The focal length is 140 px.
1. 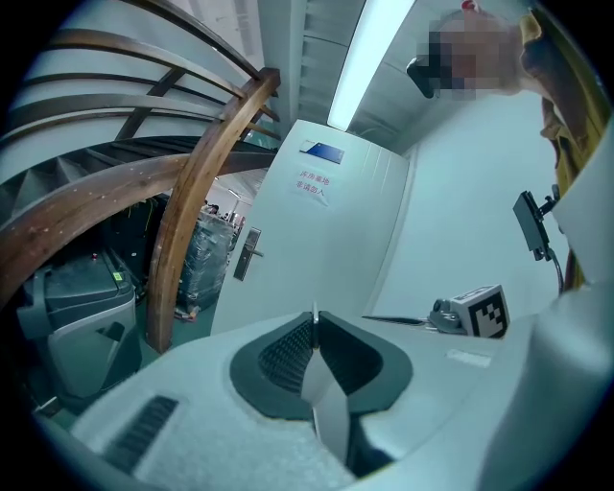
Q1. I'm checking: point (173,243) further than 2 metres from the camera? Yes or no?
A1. no

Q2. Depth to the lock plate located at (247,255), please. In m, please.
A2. ~0.828 metres

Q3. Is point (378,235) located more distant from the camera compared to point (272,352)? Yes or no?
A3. yes

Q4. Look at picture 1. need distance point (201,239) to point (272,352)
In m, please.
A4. ~1.440 metres

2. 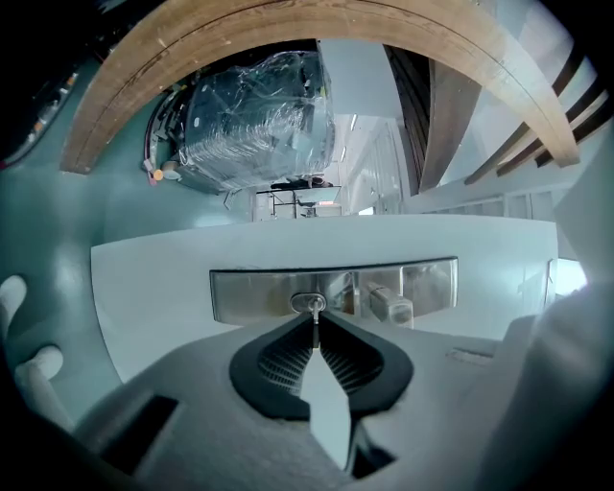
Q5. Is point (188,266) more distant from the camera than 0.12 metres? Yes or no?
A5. yes

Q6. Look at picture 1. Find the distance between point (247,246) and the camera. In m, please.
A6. ~0.831 metres

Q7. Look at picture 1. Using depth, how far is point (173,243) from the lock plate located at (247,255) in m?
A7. ~0.448 metres

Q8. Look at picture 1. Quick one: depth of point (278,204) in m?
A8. ~0.841 metres

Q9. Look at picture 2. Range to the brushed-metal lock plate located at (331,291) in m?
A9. ~0.136 metres

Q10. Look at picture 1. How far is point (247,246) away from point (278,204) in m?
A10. ~0.314 metres

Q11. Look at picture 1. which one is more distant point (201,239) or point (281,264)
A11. point (201,239)

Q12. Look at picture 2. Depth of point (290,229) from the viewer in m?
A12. ~0.143 metres

